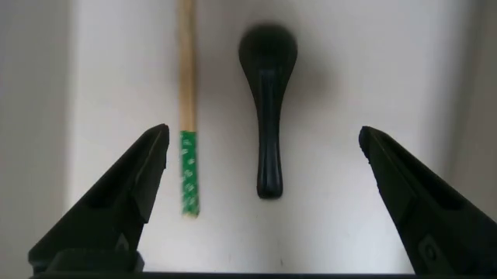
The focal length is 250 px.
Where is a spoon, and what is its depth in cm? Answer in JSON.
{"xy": [266, 116], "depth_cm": 21.3}
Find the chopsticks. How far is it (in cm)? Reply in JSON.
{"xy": [186, 116], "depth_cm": 23.1}
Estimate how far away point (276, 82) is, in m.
0.208
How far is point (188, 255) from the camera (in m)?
0.234
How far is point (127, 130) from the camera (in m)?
0.237
